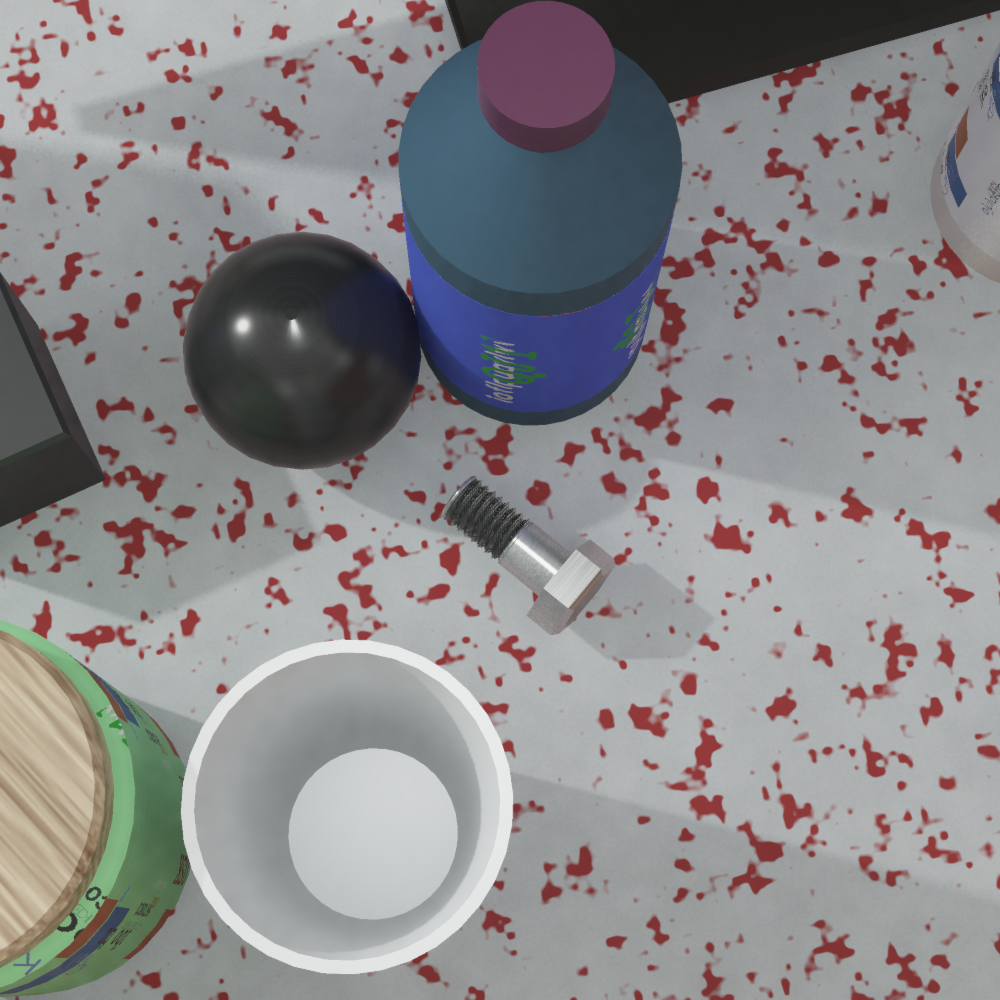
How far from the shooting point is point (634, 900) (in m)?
0.564

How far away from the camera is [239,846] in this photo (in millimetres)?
501

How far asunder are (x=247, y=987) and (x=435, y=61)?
28.3 centimetres

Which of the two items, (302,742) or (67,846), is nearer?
(67,846)

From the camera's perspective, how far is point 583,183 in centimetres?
45.8

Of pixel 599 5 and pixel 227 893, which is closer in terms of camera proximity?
pixel 227 893

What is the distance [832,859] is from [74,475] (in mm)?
241

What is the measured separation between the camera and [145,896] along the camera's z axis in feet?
1.660

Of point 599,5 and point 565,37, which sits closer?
point 565,37

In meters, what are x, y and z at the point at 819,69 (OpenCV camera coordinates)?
(0.099, -0.133, 0.621)

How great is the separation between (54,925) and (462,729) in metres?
0.106

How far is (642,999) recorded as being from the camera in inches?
21.95

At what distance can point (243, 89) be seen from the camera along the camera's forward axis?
619 millimetres

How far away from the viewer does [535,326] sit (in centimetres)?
50.3

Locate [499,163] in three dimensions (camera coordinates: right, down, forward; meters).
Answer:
(0.000, -0.076, 0.455)

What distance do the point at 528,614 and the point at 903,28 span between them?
0.712ft

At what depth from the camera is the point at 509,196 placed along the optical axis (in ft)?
1.509
